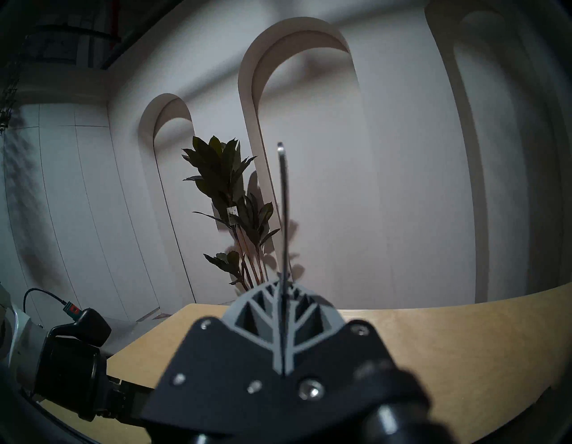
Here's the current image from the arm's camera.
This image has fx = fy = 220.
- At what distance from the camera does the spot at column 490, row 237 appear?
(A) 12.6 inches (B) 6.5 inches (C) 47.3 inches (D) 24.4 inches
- (C)
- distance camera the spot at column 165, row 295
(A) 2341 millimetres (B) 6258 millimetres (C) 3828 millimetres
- (A)
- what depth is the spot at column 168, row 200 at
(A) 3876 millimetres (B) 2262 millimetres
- (B)
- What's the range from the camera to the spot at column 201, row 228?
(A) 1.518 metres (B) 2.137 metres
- (B)
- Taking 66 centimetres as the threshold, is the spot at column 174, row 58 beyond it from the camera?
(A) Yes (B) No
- (A)
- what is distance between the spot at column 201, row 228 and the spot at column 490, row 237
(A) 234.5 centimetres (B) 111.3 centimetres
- (A)
